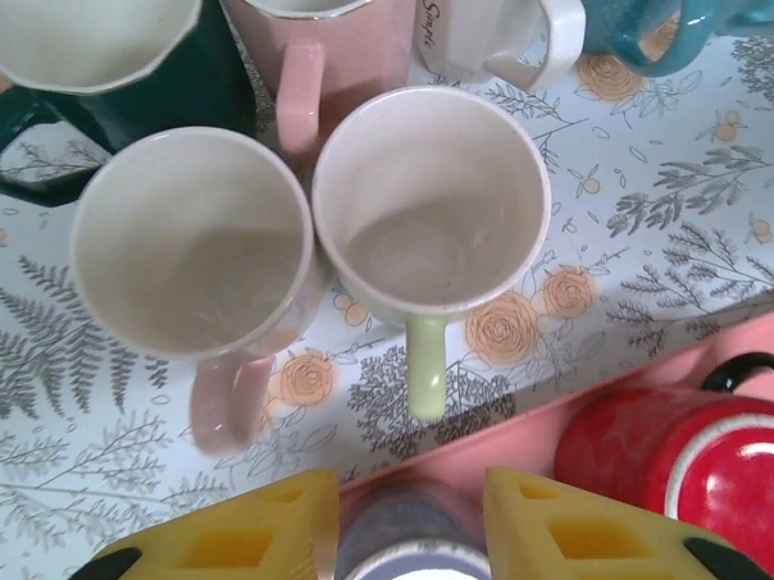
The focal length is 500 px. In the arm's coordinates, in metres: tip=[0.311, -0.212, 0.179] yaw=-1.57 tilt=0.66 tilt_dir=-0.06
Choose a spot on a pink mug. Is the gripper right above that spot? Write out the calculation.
Pink mug: pixel (324, 54)
Spot straight below the gripper: (394, 442)
Gap right in the picture ≈ -0.027 m
Gap up in the picture ≈ 0.146 m
Picture right, in the arm's axes = (cos(yaw), sin(yaw)) = (cos(-1.57), sin(-1.57)) = (0.001, -1.000)
Picture up, in the arm's axes = (-sin(yaw), cos(yaw)) = (1.000, 0.001)
Move = gap right × picture right + gap up × picture up = -0.027 × (0.001, -1.000) + 0.146 × (1.000, 0.001) = (0.146, 0.027) m
Target = tip + move = (0.311, -0.212) + (0.146, 0.027) = (0.457, -0.185) m
Distance to move = √(0.146² + 0.027²) = 0.148 m
Lined up (within 0.02 m)? 0.148 ≥ 0.02, so no
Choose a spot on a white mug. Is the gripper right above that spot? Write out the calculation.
White mug: pixel (472, 41)
Spot straight below the gripper: (394, 442)
Gap right in the picture ≈ 0.038 m
Gap up in the picture ≈ 0.189 m
Picture right, in the arm's axes = (cos(yaw), sin(yaw)) = (cos(-1.57), sin(-1.57)) = (0.001, -1.000)
Picture up, in the arm's axes = (-sin(yaw), cos(yaw)) = (1.000, 0.001)
Move = gap right × picture right + gap up × picture up = 0.038 × (0.001, -1.000) + 0.189 × (1.000, 0.001) = (0.189, -0.038) m
Target = tip + move = (0.311, -0.212) + (0.189, -0.038) = (0.500, -0.250) m
Distance to move = √(0.189² + (-0.038)²) = 0.193 m
Lined up (within 0.02 m)? 0.193 ≥ 0.02, so no
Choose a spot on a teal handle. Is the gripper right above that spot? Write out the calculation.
Teal handle: pixel (17, 109)
Spot straight below the gripper: (394, 442)
Gap right in the picture ≈ -0.135 m
Gap up in the picture ≈ 0.121 m
Picture right, in the arm's axes = (cos(yaw), sin(yaw)) = (cos(-1.57), sin(-1.57)) = (0.001, -1.000)
Picture up, in the arm's axes = (-sin(yaw), cos(yaw)) = (1.000, 0.001)
Move = gap right × picture right + gap up × picture up = -0.135 × (0.001, -1.000) + 0.121 × (1.000, 0.001) = (0.121, 0.135) m
Target = tip + move = (0.311, -0.212) + (0.121, 0.135) = (0.432, -0.077) m
Distance to move = √(0.121² + 0.135²) = 0.181 m
Lined up (within 0.02 m)? 0.181 ≥ 0.02, so no
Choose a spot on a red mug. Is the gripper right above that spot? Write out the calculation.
Red mug: pixel (709, 457)
Spot straight below the gripper: (394, 442)
Gap right in the picture ≈ 0.108 m
Gap up in the picture ≈ -0.002 m
Picture right, in the arm's axes = (cos(yaw), sin(yaw)) = (cos(-1.57), sin(-1.57)) = (0.001, -1.000)
Picture up, in the arm's axes = (-sin(yaw), cos(yaw)) = (1.000, 0.001)
Move = gap right × picture right + gap up × picture up = 0.108 × (0.001, -1.000) + (-0.002) × (1.000, 0.001) = (-0.002, -0.108) m
Target = tip + move = (0.311, -0.212) + (-0.002, -0.108) = (0.309, -0.320) m
Distance to move = √((-0.002)² + (-0.108)²) = 0.108 m
Lined up (within 0.02 m)? 0.108 ≥ 0.02, so no
